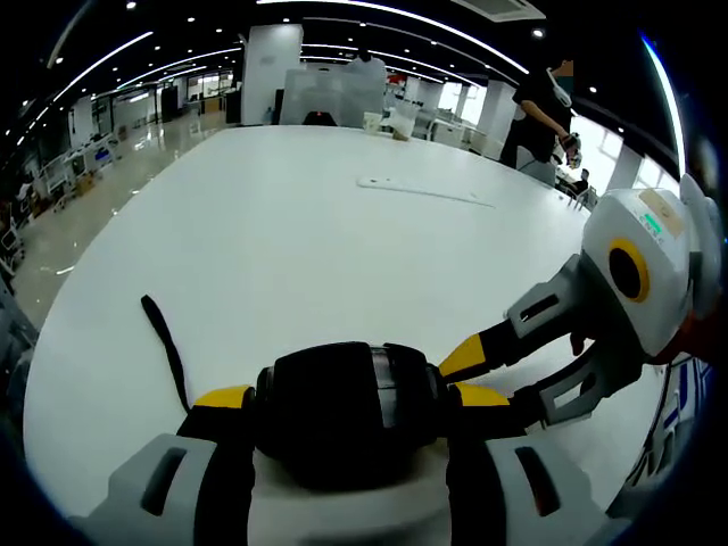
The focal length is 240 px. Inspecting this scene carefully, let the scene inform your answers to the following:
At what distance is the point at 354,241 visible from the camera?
0.27 metres

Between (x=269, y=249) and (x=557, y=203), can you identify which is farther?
(x=557, y=203)

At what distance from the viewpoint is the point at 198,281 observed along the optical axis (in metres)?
0.19

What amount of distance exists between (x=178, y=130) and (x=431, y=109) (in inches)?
222.29

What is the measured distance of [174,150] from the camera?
276.6 cm

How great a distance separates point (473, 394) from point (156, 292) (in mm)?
263

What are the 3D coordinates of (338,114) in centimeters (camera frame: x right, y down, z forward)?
(-9.1, -70.8, 87.2)

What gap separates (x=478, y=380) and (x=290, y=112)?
1.10m

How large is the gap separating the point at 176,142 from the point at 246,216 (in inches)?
182.58

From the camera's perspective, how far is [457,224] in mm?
347

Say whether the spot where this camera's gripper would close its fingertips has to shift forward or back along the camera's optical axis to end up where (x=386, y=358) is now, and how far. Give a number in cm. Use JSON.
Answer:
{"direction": "back", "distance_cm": 3.6}

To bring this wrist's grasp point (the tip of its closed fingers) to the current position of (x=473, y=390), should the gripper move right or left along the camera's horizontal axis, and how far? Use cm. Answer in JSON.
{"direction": "right", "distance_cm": 4.6}

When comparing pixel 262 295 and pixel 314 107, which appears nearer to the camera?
pixel 262 295

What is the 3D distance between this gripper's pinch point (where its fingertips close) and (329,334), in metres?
0.07

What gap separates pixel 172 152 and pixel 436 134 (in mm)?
4251

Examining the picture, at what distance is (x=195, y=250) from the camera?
0.720 ft

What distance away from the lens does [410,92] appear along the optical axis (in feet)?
15.38

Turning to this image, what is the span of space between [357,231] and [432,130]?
340.3 cm

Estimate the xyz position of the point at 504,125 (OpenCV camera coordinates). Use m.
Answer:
(3.584, -3.737, 4.256)

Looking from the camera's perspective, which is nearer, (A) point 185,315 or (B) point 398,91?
(A) point 185,315

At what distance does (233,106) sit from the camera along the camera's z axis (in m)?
3.67

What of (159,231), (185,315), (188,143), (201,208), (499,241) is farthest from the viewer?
(188,143)

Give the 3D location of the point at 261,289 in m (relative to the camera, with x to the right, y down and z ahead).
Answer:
(-0.086, 0.011, 0.199)

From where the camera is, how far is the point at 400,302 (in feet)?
0.70

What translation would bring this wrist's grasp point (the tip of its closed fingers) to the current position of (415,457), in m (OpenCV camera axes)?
(0.033, 0.057, 0.003)

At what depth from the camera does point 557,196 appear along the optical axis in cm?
91.5

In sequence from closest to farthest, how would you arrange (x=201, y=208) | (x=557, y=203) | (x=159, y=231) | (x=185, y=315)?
(x=185, y=315) < (x=159, y=231) < (x=201, y=208) < (x=557, y=203)
